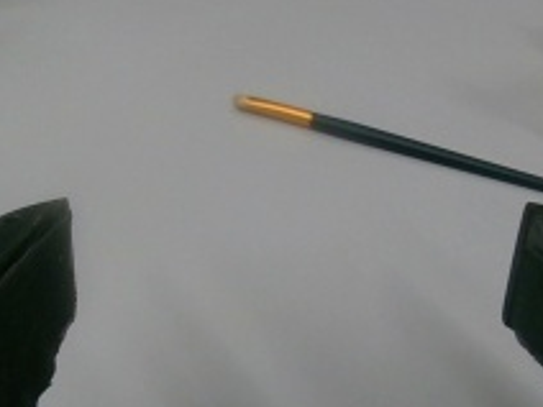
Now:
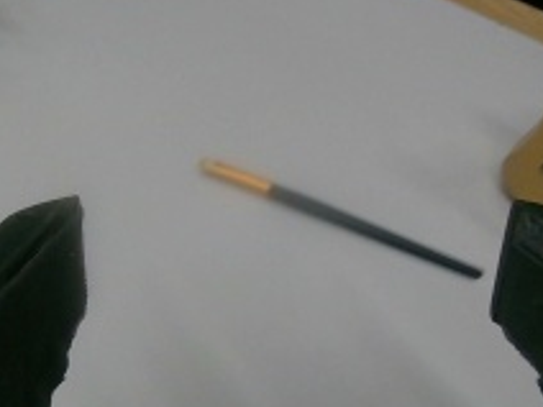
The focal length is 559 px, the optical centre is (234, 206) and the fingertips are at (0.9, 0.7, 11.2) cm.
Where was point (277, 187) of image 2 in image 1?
[319, 117]
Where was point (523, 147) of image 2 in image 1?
out of view
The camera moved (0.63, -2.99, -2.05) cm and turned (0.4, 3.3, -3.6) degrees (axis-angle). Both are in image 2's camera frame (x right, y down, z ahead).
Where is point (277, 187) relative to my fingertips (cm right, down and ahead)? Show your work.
Match in image 1: (319, 117)
Lens distortion: small
With the camera's turn undone = (319, 117) rotated by (-0.4, -3.3, 3.6) degrees = (291, 126)
Parallax in y = 126 − 187 = -61 px
Pixels from centre = 126 − 206 = -80 px
Depth = (focal length × move down − pixels from centre × move ahead) / parallax = (559 × (-2.99) − (-80) × (-2.05)) / (-61) = (-1671.41 − 164) / (-61) = -1835.41 / (-61) = 30.1 cm
Right of the camera = (x − centre x) × depth / focal length = (277 − 234) × 30.1 / 559 = 2.3 cm
Down from the camera = (y − centre y) × depth / focal length = (187 − 206) × 30.1 / 559 = -1.0 cm
Offset = (right, down, depth) − fingertips = (2.3, -1.0, 30.1) − (0.9, 0.7, 11.2) = (1.4, -1.7, 18.9) cm
Between the fingers? no
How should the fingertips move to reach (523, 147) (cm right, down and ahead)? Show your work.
Match in image 1: out of view, so can't triangulate
Depth ≈ 28.2 cm
Right of the camera = (x − centre x) × depth / focal length = (523 − 234) × 28.2 / 559 = 14.6 cm
Down from the camera = (y − centre y) × depth / focal length = (147 − 206) × 28.2 / 559 = -3.0 cm
Offset = (right, down, depth) − fingertips = (14.6, -3.0, 28.2) − (0.9, 0.7, 11.2) = (13.7, -3.7, 17.0) cm
Between the fingers? no
